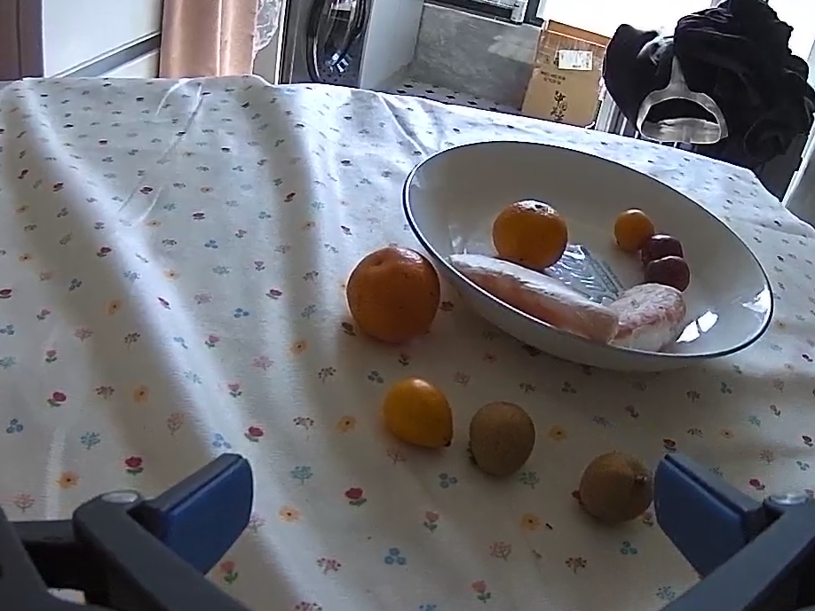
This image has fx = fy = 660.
<question>Distance between the small orange fruit at 391,291 and the white bowl at 455,191 please
(Unit: cm)</question>
<answer>Best guess: 11.6 cm.</answer>
<question>Looking at the picture, what's the actual width of the small orange fruit at 391,291, in cm?</question>
<answer>4.1 cm, roughly.</answer>
<question>What's the z-distance of the small orange fruit at 391,291 from the camera, in cm?</question>
<answer>Approximately 27.9 cm.</answer>
